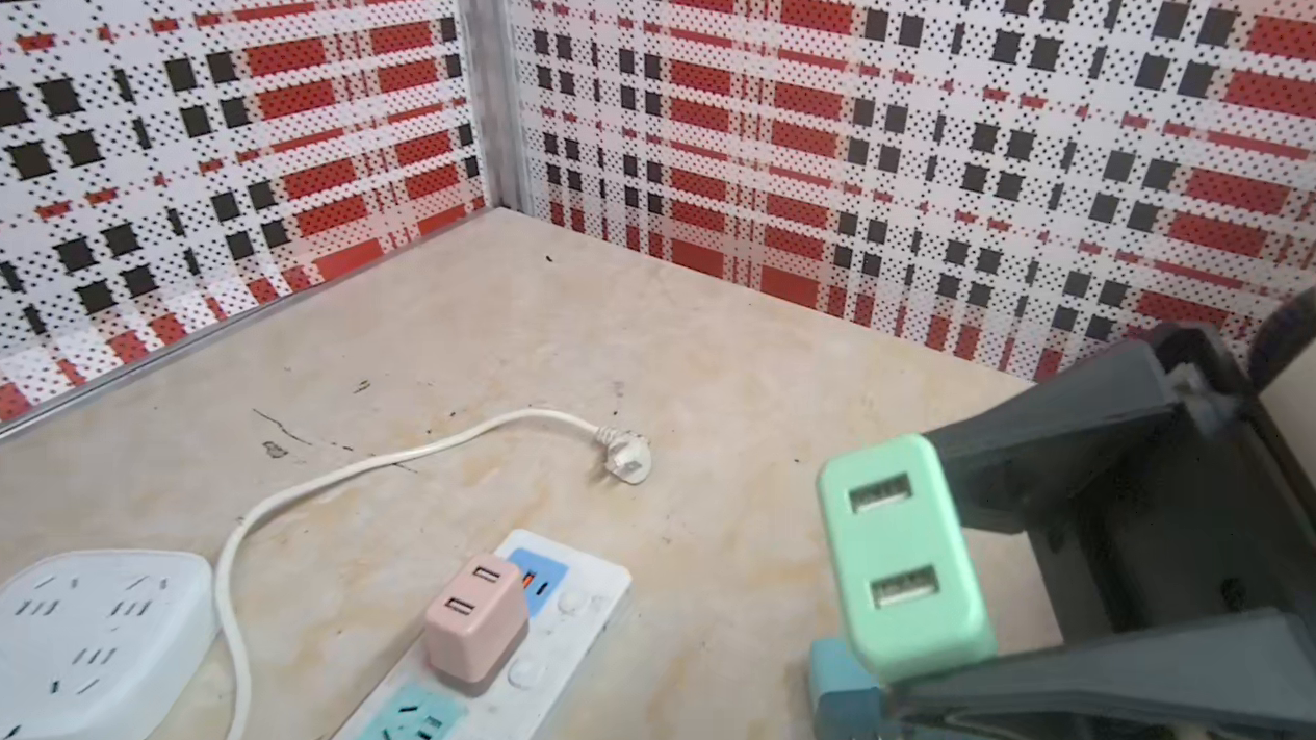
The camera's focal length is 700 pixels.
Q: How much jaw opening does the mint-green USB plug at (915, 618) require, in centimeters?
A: About 2.5 centimeters
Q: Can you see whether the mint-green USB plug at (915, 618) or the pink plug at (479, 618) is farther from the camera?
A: The pink plug
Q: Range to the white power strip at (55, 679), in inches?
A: About 12.4 inches
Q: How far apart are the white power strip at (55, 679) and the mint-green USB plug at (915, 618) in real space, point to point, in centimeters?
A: About 40.0 centimeters
